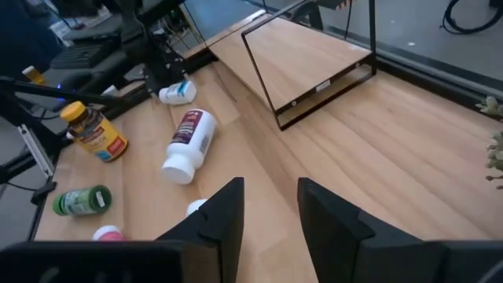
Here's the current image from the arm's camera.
If a horizontal line sweeps up the photo from its bottom edge, which would it touch first, the white cylindrical bottle at pixel (177, 94) or the white cap at pixel (178, 169)? Return JSON.

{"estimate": "the white cap"}

Would the white cylindrical bottle at pixel (177, 94) have a smaller row number than the white cap at pixel (178, 169) in an image array where row 0 is the top? Return JSON.

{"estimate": "yes"}

